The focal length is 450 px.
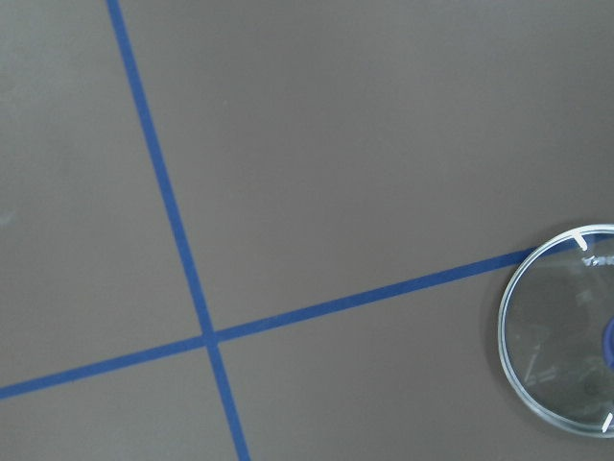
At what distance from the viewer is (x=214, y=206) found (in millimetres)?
369

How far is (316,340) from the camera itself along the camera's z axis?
37.1 cm

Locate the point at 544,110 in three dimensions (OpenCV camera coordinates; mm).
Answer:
(192, -98, 360)

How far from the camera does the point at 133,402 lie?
0.377 m

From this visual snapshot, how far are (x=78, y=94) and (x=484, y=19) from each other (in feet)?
1.110

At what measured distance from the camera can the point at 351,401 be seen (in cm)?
37.2

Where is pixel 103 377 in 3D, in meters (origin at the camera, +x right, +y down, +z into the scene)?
(-0.173, 0.123, 0.377)

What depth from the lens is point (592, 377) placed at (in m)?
0.367

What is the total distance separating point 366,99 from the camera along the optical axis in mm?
363

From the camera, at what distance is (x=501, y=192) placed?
363 millimetres

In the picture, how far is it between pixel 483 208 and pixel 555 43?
145mm

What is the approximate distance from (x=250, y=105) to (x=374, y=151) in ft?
0.355

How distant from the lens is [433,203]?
0.365 m

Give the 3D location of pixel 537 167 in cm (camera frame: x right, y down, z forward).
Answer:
(18.8, -5.3, 36.2)

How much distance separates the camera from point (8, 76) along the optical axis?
369mm

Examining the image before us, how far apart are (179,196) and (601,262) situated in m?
0.351

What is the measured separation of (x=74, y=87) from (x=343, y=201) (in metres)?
0.242

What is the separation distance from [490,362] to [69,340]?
35.4 centimetres
